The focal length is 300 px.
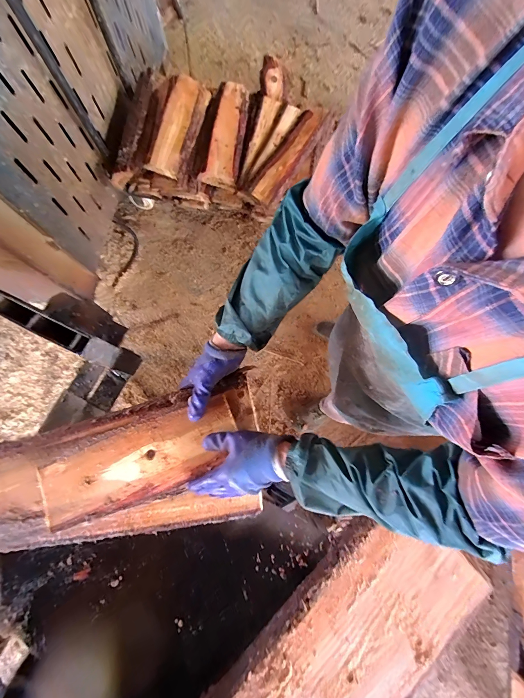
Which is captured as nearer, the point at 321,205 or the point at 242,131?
the point at 321,205

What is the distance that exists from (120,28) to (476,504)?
1944 millimetres

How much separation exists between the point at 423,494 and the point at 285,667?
1.192 ft

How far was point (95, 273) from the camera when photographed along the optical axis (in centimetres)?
136.7

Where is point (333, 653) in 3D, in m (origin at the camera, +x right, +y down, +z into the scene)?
(0.105, 0.449, 0.437)

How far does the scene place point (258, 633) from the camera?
0.486 m

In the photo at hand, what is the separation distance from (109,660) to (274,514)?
13.83 inches

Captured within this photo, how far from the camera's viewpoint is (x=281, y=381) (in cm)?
135.4

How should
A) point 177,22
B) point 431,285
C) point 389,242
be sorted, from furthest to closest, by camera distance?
point 177,22
point 389,242
point 431,285

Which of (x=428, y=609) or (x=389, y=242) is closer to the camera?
(x=389, y=242)

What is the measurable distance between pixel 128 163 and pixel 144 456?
46.95 inches

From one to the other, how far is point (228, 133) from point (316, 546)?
4.710ft

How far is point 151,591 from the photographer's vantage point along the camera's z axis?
0.522 meters

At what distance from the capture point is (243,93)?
1261mm

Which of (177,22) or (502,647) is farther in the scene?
(177,22)

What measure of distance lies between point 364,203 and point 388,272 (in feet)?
0.241

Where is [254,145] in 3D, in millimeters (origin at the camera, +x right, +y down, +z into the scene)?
(-31, -838, 1222)

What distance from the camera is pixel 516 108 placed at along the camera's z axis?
0.120 metres

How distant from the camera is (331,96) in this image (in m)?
1.739

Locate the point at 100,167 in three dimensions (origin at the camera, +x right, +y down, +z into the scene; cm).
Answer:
(-68.6, -76.7, 125.6)

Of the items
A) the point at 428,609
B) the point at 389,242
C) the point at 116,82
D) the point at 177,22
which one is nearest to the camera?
the point at 389,242

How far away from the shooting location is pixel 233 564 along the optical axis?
0.529 metres

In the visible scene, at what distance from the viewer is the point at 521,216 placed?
0.160 m
